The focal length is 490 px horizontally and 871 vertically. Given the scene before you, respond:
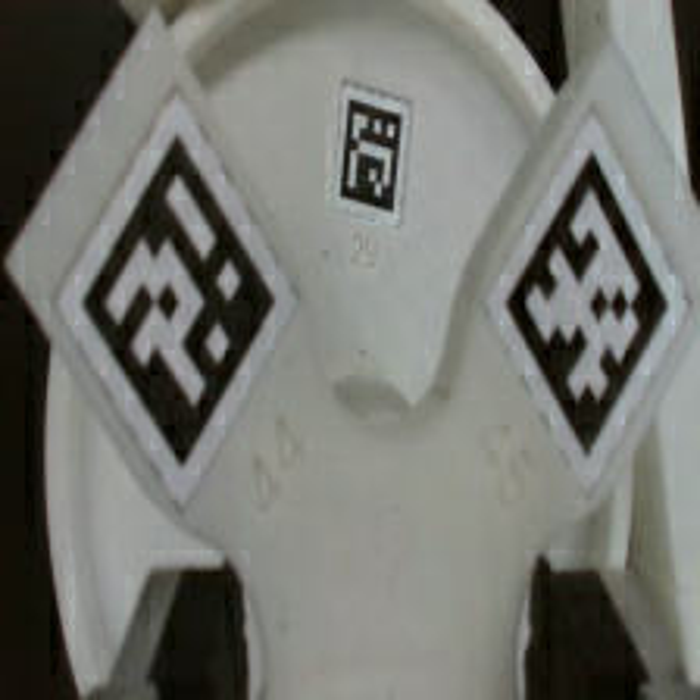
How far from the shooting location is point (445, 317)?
18.4 centimetres

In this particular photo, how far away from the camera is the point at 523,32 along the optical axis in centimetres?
18.4

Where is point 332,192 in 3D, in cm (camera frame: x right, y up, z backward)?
(-0.8, 3.1, -18.0)

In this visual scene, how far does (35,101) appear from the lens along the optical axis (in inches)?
6.95

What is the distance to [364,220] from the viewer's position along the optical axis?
181 mm

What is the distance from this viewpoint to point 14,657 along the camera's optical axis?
0.186 metres

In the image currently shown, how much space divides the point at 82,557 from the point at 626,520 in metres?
0.194

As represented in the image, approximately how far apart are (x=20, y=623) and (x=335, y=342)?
0.436ft

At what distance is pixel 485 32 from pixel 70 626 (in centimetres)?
18.2

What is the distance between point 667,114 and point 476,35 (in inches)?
2.46

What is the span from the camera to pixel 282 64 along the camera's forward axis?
17.6 centimetres

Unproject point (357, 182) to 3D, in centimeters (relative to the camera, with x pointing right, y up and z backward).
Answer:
(0.1, 3.3, -18.0)

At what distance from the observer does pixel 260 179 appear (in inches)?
7.01

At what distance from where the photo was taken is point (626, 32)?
158mm

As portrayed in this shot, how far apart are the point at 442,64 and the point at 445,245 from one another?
1.43 inches

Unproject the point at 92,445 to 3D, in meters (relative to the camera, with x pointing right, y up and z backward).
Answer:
(-0.092, -0.020, -0.174)

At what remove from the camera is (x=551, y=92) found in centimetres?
17.2
